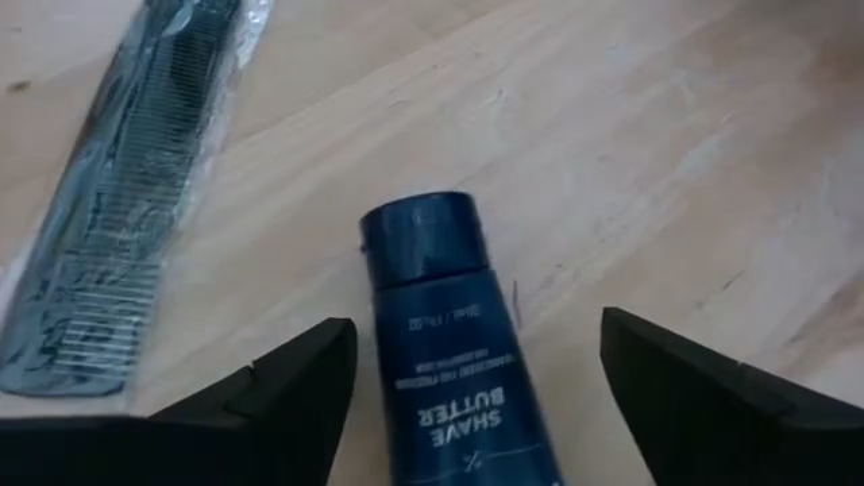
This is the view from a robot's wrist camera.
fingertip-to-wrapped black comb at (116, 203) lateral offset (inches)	left by 3.7
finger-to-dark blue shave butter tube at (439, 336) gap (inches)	0.8
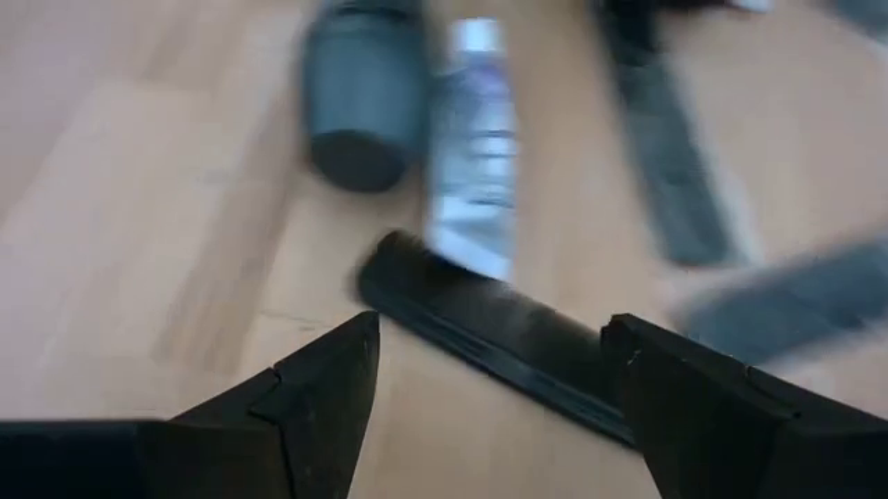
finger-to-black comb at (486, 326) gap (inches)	1.5
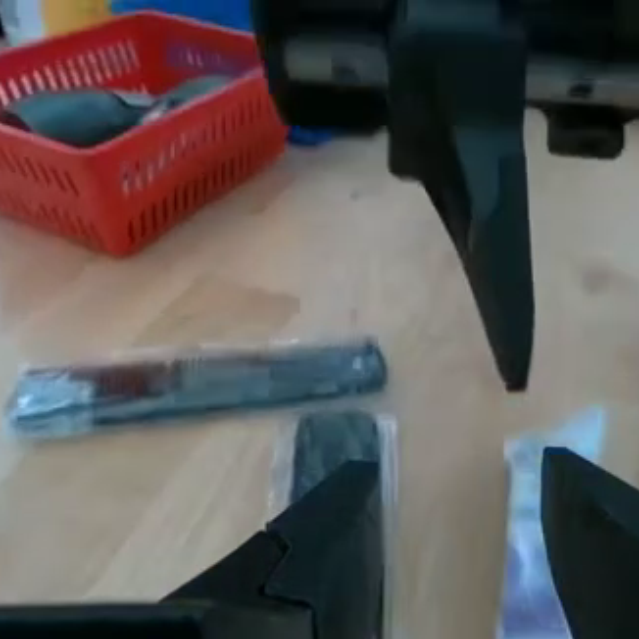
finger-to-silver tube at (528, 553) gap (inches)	3.4
